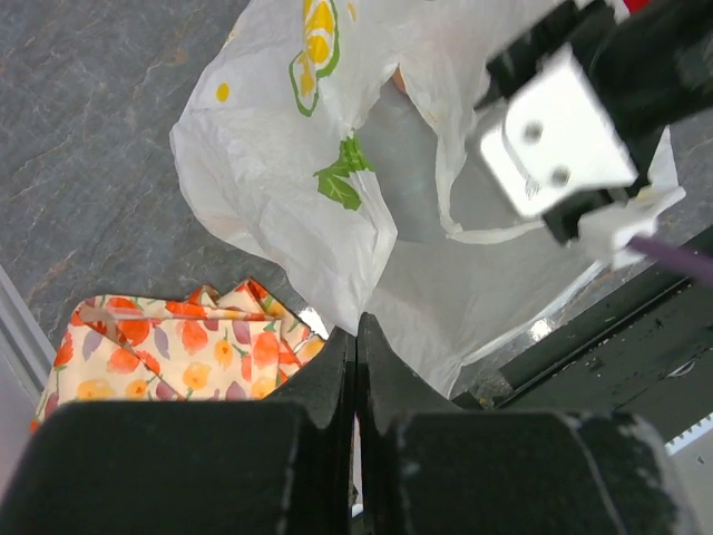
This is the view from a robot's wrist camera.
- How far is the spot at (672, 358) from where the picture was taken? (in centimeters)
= 42.5
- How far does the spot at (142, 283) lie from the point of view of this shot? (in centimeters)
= 42.8
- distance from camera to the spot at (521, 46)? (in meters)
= 0.216
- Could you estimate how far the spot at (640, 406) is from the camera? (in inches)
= 16.7
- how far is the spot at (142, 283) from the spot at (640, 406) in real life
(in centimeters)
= 50.3
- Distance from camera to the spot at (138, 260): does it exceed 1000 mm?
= no
